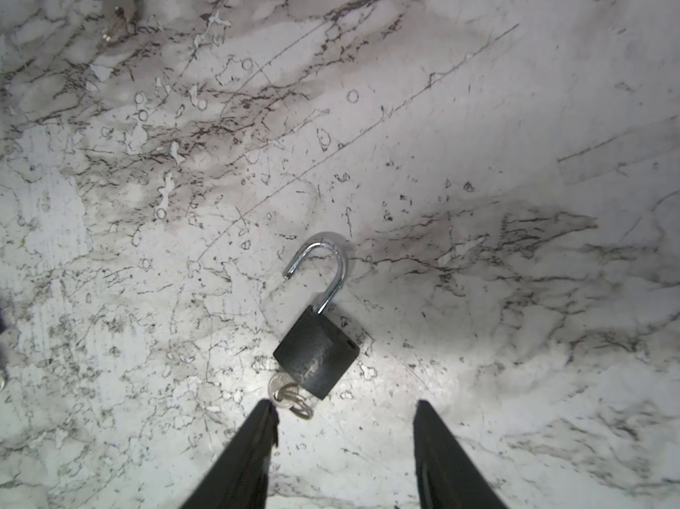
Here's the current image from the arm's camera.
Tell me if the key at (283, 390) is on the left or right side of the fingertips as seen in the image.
left
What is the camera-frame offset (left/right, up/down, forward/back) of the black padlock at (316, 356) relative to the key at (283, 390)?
18 mm to the right, 22 mm up and 15 mm back
